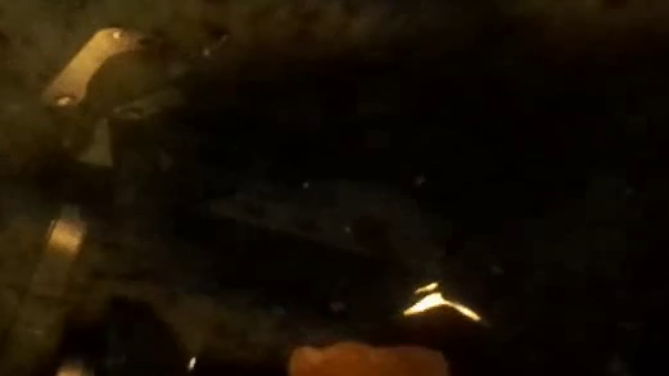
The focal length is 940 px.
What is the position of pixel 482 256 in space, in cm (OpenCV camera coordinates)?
(2.6, 1.2, 17.3)

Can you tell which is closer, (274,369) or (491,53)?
(491,53)

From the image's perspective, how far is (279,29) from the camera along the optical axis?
0.507 ft

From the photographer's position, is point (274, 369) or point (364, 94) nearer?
point (364, 94)

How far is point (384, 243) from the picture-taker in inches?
6.73

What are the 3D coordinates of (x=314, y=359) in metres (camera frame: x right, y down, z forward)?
(-0.004, 0.033, 0.180)

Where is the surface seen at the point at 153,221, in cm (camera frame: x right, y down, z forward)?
(-3.2, 0.6, 16.6)

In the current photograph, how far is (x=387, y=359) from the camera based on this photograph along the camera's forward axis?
180mm

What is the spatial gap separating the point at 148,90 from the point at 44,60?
0.018 metres

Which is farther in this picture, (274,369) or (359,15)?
(274,369)

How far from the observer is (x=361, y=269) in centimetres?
17.3

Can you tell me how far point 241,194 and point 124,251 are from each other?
0.025 meters

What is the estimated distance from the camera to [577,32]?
0.515 feet

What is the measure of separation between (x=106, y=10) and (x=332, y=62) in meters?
0.038

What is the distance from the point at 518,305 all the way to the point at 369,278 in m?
0.027

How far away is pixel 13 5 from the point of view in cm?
15.0

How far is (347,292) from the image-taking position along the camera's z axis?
175 millimetres

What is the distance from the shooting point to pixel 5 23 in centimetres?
15.1

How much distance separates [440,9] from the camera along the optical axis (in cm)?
15.5

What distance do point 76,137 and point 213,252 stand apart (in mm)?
32

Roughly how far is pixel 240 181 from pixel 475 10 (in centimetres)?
4.7
